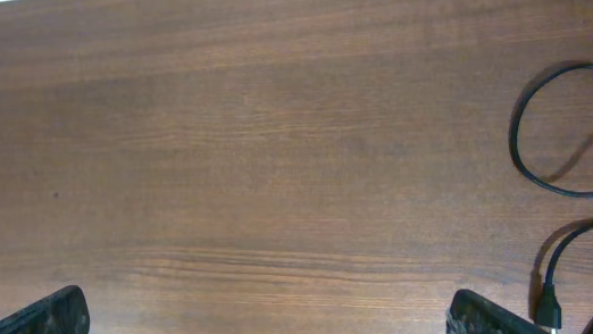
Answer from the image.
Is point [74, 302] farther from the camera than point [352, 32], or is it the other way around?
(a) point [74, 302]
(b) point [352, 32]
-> (b) point [352, 32]
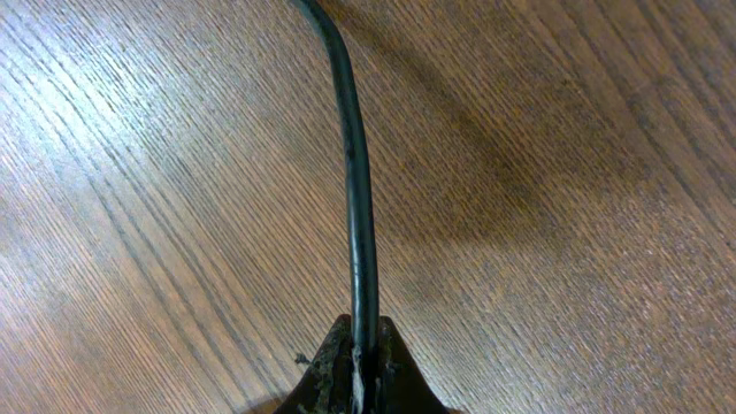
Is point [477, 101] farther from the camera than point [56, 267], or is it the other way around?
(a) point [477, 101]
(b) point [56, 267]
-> (b) point [56, 267]
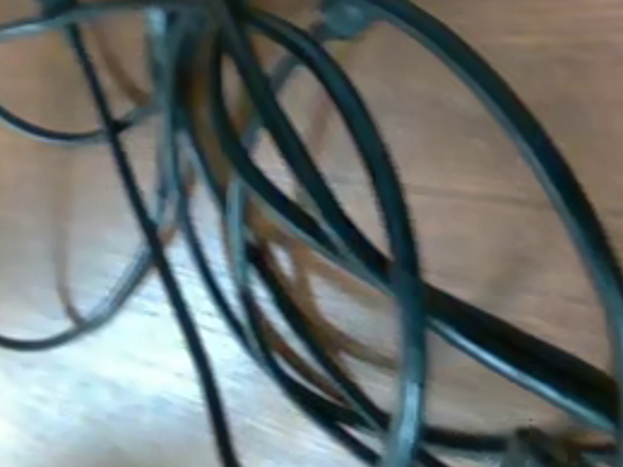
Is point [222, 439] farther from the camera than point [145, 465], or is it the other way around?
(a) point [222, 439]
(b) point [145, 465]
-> (b) point [145, 465]
